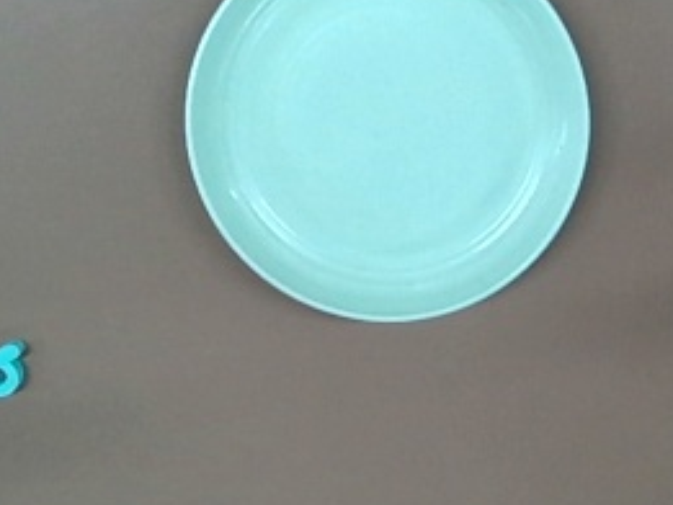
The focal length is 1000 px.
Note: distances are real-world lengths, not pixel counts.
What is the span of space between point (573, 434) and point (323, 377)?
0.144 meters

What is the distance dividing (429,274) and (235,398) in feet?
0.431

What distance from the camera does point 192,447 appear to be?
1.887ft

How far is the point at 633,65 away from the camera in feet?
1.629

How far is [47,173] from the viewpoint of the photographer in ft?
1.769

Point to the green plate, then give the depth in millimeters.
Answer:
[388,124], 511 millimeters

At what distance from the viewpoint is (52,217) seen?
545 mm

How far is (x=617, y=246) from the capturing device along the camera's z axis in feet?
1.712

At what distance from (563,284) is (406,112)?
0.414 feet

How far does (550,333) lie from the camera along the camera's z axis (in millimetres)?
538

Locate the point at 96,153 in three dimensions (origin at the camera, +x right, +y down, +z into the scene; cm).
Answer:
(-12.2, -5.1, 53.4)

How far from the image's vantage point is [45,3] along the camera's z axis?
516mm

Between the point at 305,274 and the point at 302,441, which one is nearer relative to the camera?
the point at 305,274

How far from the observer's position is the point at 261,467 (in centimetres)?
57.5

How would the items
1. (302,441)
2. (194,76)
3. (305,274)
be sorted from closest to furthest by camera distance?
(194,76), (305,274), (302,441)

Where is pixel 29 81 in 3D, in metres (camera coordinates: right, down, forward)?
(-0.154, -0.087, 0.526)

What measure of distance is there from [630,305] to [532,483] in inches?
4.66

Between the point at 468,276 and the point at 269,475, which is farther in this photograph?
the point at 269,475
